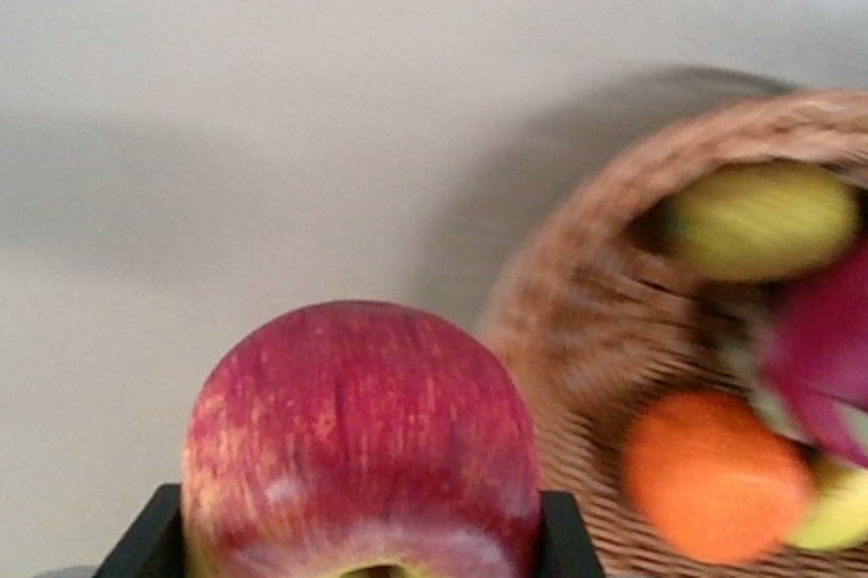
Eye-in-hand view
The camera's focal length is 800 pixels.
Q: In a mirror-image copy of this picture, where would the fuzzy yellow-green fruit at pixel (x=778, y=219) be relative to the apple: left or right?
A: left
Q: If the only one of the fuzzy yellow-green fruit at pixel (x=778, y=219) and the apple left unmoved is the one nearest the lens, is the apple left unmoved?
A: yes
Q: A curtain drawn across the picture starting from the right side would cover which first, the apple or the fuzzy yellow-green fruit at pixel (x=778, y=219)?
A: the fuzzy yellow-green fruit
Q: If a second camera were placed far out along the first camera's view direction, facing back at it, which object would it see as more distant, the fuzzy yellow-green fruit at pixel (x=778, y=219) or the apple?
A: the apple
